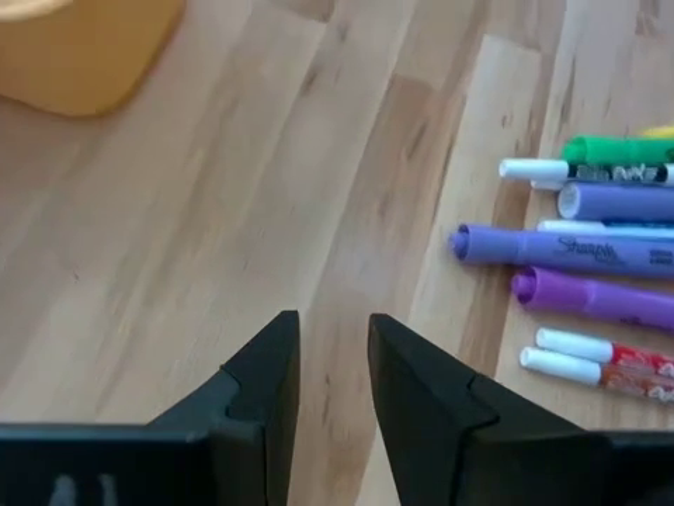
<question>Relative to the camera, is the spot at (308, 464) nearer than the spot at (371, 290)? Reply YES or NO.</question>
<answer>YES</answer>
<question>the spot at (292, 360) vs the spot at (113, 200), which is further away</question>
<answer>the spot at (113, 200)</answer>
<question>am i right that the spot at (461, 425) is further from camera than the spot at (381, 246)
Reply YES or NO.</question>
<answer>NO</answer>
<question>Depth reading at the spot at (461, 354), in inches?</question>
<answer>approximately 8.2 in</answer>
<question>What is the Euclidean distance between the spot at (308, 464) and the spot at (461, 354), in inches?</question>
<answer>approximately 3.2 in</answer>
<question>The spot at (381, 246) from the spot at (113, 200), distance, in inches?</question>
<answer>approximately 5.1 in</answer>
